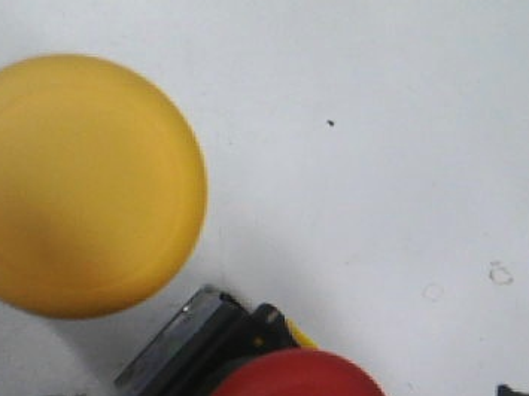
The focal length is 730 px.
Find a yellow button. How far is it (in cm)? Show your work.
Position in the image: (69, 176)
Endpoints: (69, 55), (69, 316)
Size in pixels = 316 − 55 = 261 px
True size ≈ 3.7 cm
Depth = focal length × true size / size in pixels = 730 × 3.7 / 261 = 10.3 cm
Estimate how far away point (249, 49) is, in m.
0.189
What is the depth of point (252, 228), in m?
0.193
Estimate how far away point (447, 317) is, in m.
0.216
